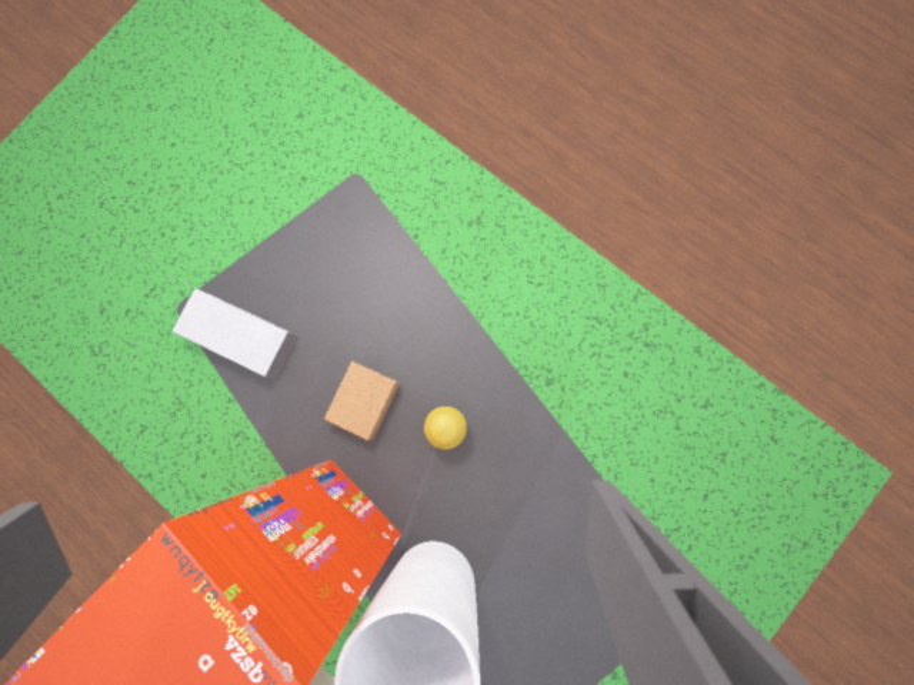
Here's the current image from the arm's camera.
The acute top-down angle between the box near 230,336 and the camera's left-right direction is 25°.
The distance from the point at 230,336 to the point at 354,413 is 15.7 cm.
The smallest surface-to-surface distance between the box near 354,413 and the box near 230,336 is 7.5 cm.
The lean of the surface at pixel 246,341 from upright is 90°.
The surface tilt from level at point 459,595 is 88°.
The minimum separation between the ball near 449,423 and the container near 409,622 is 9.5 cm.
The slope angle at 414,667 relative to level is 87°.
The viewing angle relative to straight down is 8°.
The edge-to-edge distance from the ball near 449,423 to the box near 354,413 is 4.5 cm.
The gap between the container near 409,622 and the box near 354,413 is 11.6 cm.
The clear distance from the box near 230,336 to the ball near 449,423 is 17.2 cm.
